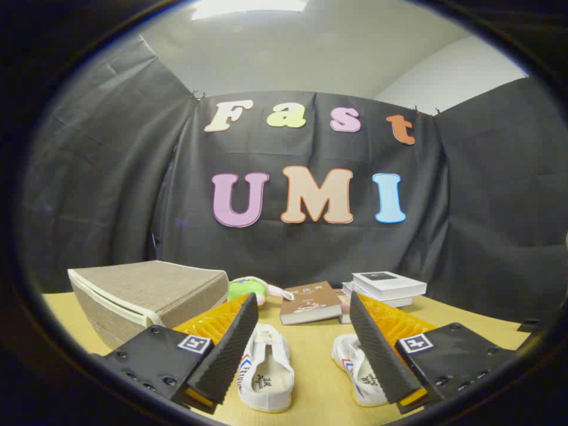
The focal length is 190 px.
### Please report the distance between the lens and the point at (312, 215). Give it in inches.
36.9in

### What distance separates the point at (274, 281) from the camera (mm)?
901mm

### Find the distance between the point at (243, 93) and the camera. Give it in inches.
43.7in

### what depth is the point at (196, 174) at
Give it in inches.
39.2in

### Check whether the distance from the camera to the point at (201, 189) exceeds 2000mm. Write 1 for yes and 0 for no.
0

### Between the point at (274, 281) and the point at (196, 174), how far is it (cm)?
78.3cm

